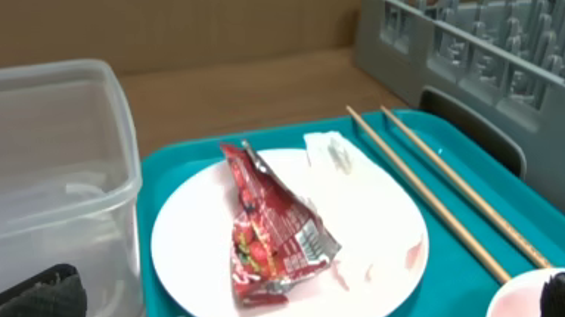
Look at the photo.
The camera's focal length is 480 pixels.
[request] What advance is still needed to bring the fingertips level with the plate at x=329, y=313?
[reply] Approx. 13.7cm.
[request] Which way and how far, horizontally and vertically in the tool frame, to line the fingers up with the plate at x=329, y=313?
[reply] Right: 0.9cm and down: 15.8cm.
